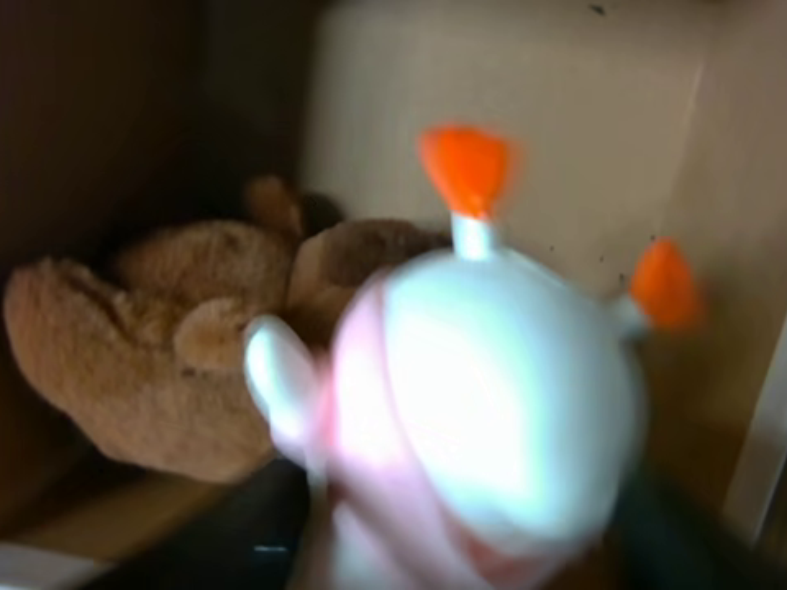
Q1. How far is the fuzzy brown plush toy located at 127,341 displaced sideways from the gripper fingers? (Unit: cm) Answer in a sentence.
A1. I need to move sideways to line up with the fuzzy brown plush toy located at 127,341, and the move is 7.6 centimeters left.

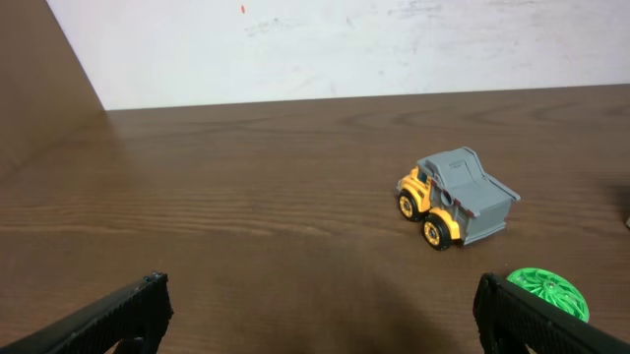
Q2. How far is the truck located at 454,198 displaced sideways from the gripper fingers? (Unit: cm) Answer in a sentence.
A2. I need to move sideways to line up with the truck located at 454,198, and the move is 11.5 centimeters right.

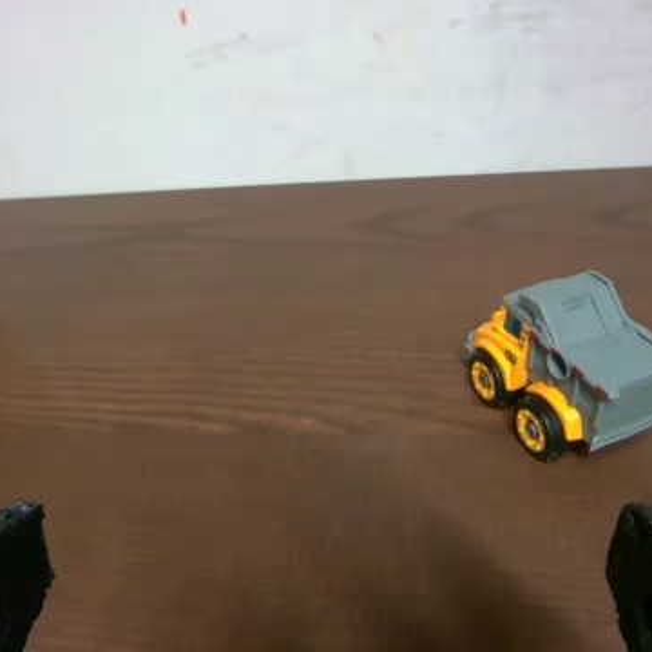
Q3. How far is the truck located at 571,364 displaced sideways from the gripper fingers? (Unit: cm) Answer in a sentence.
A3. I need to move sideways to line up with the truck located at 571,364, and the move is 11.5 centimeters right.

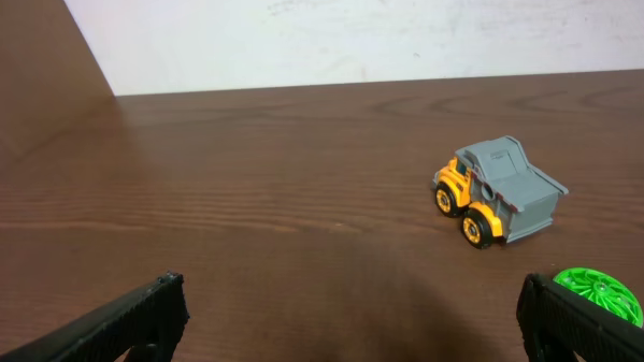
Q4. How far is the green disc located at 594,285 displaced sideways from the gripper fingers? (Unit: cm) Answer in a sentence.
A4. I need to move sideways to line up with the green disc located at 594,285, and the move is 16.7 centimeters right.

